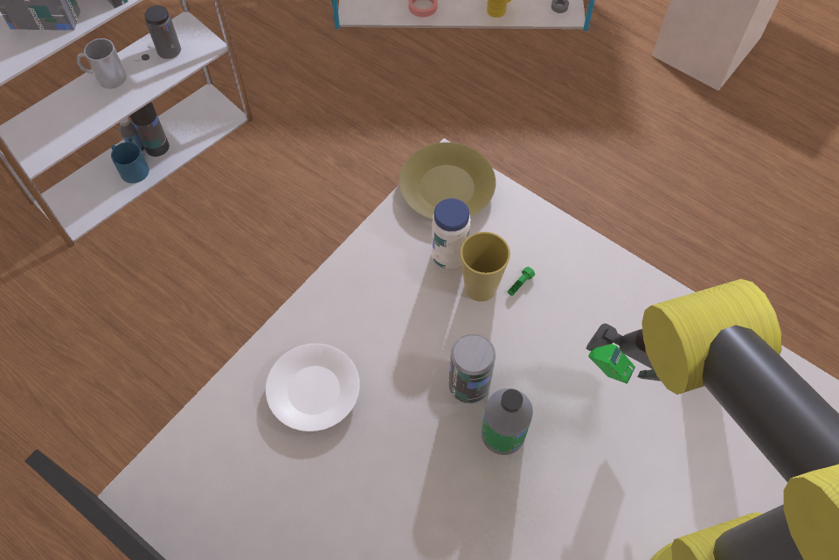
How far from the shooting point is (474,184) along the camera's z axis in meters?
1.524

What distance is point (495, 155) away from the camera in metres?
2.671

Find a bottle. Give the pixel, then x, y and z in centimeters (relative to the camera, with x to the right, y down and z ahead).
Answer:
(506, 421), at (12.3, 19.9, 118.8)

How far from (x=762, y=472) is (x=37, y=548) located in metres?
1.716

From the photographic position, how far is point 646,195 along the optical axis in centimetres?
259.6

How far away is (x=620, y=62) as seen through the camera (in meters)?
2.862

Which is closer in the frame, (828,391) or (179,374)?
(828,391)

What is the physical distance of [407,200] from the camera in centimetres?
148.6

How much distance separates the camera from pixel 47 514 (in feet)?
6.971

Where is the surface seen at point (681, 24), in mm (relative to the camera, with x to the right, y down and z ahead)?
(840, -817, 2700)

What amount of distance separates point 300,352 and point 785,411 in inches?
30.80

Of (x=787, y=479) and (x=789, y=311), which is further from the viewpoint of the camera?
(x=789, y=311)

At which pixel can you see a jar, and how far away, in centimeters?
(449, 232), 134.2 centimeters

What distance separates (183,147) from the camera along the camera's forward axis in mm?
2678

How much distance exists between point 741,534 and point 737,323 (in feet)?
0.773

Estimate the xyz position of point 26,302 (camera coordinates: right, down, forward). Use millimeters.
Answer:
(-1129, 64, 2417)

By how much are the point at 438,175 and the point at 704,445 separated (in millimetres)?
648

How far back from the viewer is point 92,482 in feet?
7.099

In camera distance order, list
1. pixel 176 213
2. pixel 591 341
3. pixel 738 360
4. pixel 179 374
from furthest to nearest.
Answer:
1. pixel 176 213
2. pixel 179 374
3. pixel 591 341
4. pixel 738 360
